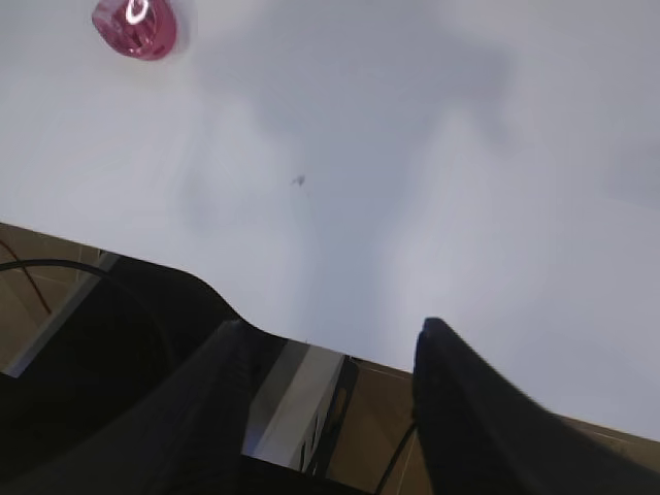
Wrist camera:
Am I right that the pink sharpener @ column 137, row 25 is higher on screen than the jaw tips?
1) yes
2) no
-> 1
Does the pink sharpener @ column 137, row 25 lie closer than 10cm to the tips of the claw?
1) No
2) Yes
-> 1
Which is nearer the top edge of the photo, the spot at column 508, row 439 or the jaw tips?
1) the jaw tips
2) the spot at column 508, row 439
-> 1
